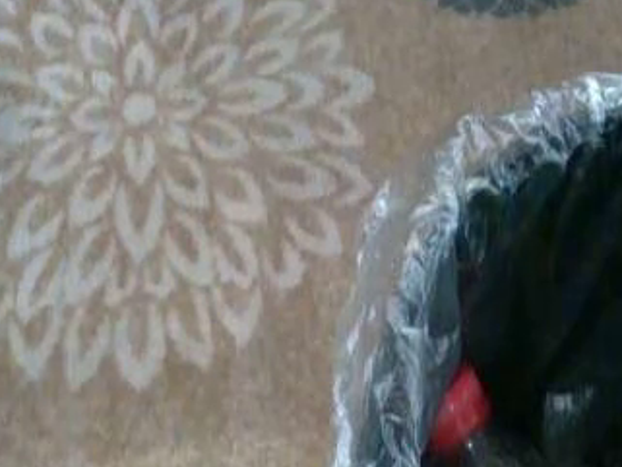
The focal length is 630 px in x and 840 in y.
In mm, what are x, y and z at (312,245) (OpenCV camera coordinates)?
(2, 8, 550)

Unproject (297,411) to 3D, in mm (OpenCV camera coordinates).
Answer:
(-10, 104, 482)

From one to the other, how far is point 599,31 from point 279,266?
41.4 centimetres

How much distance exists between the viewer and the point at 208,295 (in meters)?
0.523

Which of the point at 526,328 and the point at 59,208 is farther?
the point at 59,208

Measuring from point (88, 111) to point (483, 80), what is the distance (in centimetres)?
39.0

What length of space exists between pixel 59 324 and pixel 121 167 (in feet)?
0.415

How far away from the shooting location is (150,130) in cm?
59.7

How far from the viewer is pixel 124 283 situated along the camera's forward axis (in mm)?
524

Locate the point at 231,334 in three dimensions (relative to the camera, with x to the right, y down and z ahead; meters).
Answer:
(-0.064, 0.061, 0.509)

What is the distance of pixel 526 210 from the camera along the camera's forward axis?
22.1 cm

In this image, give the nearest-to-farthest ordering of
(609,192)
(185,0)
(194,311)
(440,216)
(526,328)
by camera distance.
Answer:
(440,216)
(609,192)
(526,328)
(194,311)
(185,0)

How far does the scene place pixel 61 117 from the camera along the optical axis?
60.0 cm

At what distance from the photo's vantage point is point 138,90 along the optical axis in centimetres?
61.9

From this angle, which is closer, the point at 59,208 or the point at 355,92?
the point at 59,208

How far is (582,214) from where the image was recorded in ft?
0.752

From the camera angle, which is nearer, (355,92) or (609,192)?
(609,192)

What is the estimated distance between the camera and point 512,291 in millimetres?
246

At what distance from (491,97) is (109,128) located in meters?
0.373

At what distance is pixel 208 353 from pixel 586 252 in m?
0.328

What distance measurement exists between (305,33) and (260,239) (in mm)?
198

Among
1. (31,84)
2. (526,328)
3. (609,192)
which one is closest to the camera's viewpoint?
(609,192)

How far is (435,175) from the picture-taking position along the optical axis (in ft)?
0.692
